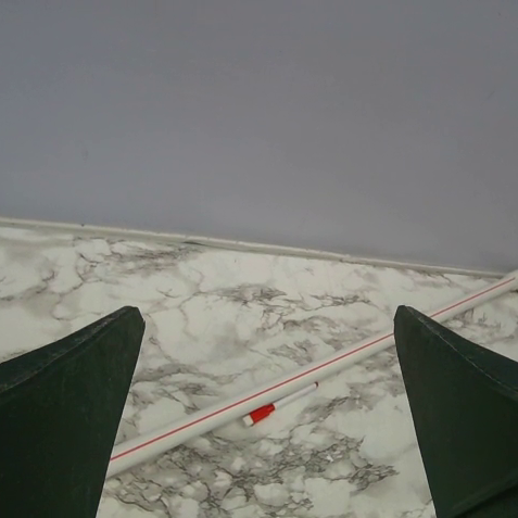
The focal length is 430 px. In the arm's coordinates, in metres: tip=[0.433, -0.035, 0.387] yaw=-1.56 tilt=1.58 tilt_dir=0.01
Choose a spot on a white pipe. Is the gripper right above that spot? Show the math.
White pipe: at (147, 446)
Going straight down, the gripper lands at: (154, 513)
Offset right in the image: about -0.020 m
Offset up in the image: about 0.053 m
Image right, in the arm's axes = (cos(yaw), sin(yaw)) = (cos(-1.56), sin(-1.56)) = (0.011, -1.000)
Image up, in the arm's axes = (-sin(yaw), cos(yaw)) = (1.000, 0.011)
Move = offset right * image right + offset up * image up = -0.020 * (0.011, -1.000) + 0.053 * (1.000, 0.011) = (0.053, 0.021) m
Goal = tip + move = (0.433, -0.035) + (0.053, 0.021) = (0.486, -0.014) m
Length of the move = sqrt(0.053^2 + 0.021^2) = 0.057 m
Lined up (within 0.02 m)? 0.057 >= 0.02, so no
